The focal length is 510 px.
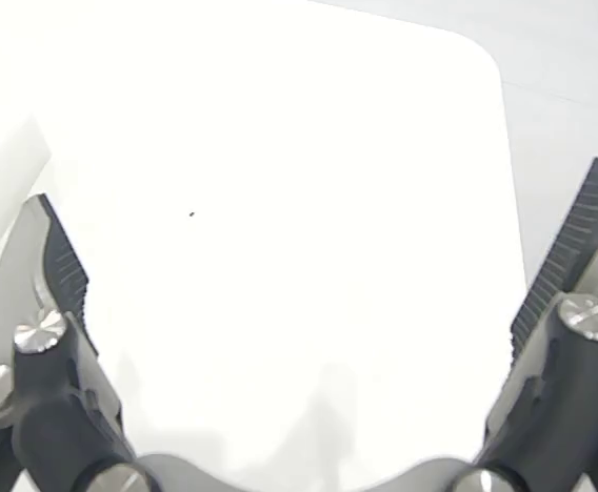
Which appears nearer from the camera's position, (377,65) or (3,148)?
(3,148)

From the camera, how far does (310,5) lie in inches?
18.00

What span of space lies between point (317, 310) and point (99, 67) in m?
0.259

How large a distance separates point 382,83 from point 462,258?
0.550 ft

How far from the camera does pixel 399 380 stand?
0.312 metres

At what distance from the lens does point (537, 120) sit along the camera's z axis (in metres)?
1.378

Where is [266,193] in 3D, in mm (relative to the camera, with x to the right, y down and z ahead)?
(-22, -37, 361)

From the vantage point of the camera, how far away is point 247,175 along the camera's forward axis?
14.40 inches

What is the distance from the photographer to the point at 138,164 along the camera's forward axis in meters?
0.354

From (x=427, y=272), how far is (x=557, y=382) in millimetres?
276

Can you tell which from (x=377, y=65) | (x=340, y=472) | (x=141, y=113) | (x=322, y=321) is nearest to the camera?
(x=340, y=472)

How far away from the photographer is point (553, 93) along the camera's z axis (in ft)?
4.719

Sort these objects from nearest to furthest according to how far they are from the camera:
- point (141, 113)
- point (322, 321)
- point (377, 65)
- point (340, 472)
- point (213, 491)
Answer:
point (213, 491)
point (340, 472)
point (322, 321)
point (141, 113)
point (377, 65)

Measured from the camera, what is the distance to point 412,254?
354 millimetres

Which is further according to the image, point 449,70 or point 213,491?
point 449,70

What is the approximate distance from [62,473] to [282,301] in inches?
10.06

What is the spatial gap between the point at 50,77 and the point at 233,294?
0.231 meters

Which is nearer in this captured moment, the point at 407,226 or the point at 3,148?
the point at 3,148

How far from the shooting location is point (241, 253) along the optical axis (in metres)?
0.336

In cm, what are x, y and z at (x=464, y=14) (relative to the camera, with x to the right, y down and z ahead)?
(53.5, -73.4, 153.7)

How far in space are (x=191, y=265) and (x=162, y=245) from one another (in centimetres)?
2.3

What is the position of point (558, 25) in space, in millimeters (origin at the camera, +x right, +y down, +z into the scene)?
(854, -714, 1579)

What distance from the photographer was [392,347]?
0.321m
